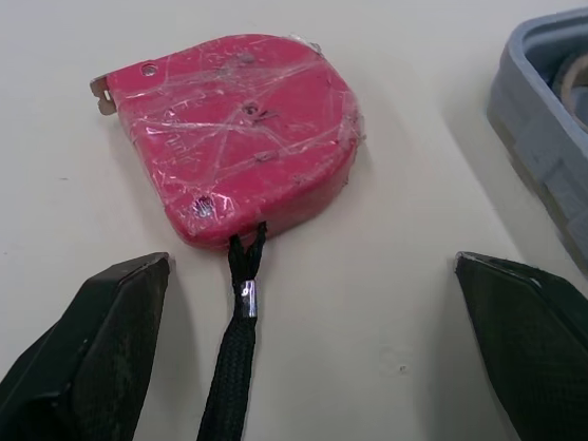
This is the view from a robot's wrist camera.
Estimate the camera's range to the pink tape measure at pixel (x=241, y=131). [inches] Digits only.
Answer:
4.0
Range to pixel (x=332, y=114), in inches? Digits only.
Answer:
4.1
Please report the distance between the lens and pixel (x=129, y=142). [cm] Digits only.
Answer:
11.8
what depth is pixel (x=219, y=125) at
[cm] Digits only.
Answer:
10.3
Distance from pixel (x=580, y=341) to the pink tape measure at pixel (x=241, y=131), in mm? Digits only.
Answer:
79
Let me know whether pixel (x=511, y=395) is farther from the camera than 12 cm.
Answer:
no
